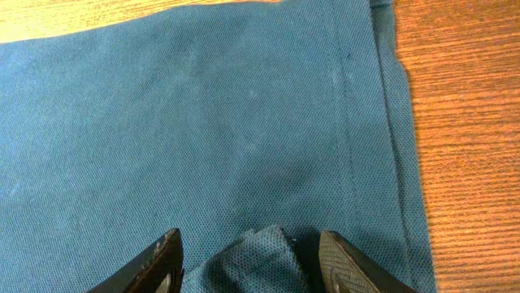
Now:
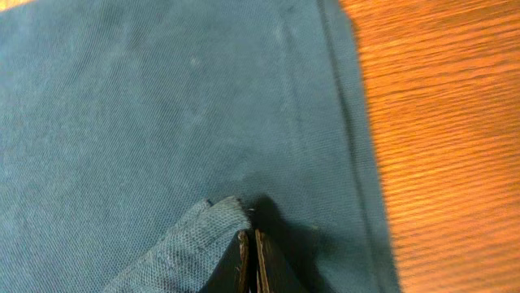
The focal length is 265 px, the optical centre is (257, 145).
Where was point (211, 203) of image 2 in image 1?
[255, 231]
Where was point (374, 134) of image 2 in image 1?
[424, 184]
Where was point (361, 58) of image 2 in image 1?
[413, 108]
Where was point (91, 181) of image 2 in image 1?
[143, 194]
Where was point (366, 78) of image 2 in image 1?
[417, 128]
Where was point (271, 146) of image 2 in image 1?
[321, 183]
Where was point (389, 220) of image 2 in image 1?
[436, 274]
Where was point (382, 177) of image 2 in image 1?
[430, 228]
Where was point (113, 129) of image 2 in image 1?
[169, 147]
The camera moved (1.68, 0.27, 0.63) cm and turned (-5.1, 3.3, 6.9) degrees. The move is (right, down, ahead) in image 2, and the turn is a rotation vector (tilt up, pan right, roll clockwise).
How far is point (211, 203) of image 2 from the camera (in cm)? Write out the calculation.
Same point in image 1: (255, 231)
Lens distortion: small
With the camera's turn undone = (255, 231) rotated by (5.1, -3.3, -6.9) degrees = (249, 206)
Disparity in x = 249 - 211 = 38 px
Pixels from centre = 249 - 257 = -8 px
Depth = (focal length * move right - pixels from centre * move ahead) / disparity = (265 * 1.68 - (-8) * 0.63) / 38 = (445.2 - (-5.04)) / 38 = 450.24 / 38 = 11.8 cm
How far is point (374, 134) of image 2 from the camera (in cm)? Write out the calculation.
Same point in image 1: (424, 184)
Lens distortion: small
With the camera's turn undone = (424, 184) rotated by (5.1, -3.3, -6.9) degrees = (404, 141)
Disparity in x = 404 - 374 = 30 px
Pixels from centre = 404 - 257 = 147 px
Depth = (focal length * move right - pixels from centre * move ahead) / disparity = (265 * 1.68 - 147 * 0.63) / 30 = (445.2 - 92.61) / 30 = 352.59 / 30 = 11.8 cm
